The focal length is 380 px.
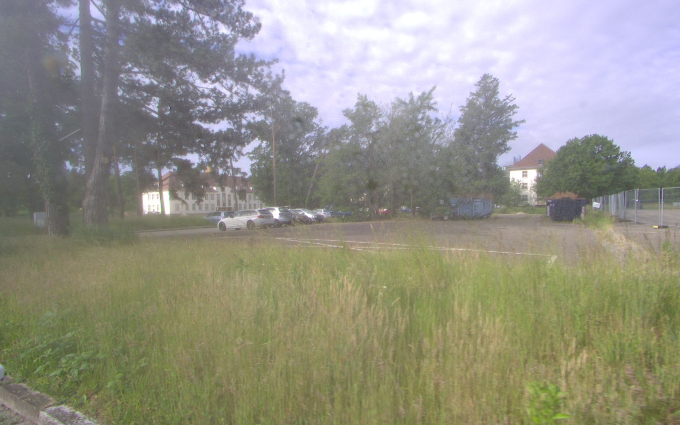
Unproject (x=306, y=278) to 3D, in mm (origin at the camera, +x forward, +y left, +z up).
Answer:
(5695, 500, -946)

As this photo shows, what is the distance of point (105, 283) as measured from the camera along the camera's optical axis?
5.03 m

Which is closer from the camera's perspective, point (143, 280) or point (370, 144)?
point (143, 280)

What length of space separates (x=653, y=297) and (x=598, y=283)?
48cm

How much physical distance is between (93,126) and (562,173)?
71.2m

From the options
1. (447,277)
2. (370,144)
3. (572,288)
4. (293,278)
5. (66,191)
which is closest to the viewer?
(572,288)

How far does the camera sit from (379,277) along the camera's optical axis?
5178 millimetres

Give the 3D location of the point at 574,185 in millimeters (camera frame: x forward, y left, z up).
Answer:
(64907, -40229, 4447)

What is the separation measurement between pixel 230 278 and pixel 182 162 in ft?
135

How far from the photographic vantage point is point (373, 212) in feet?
109

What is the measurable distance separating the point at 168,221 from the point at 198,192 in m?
9.48

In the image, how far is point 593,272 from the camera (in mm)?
4040

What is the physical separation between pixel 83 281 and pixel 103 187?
1223 cm

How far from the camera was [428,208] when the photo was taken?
1226 inches

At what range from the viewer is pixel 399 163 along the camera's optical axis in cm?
2935

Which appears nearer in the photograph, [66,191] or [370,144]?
[66,191]

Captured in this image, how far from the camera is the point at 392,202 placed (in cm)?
3201

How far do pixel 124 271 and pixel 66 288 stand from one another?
681 millimetres

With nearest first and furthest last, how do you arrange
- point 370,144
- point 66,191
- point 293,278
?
point 293,278 → point 66,191 → point 370,144

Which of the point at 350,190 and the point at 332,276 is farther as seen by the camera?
the point at 350,190

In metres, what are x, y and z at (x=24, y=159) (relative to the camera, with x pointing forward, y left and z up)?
(37.09, 30.66, 4.95)

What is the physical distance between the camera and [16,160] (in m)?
36.7

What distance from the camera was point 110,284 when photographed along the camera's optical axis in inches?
172
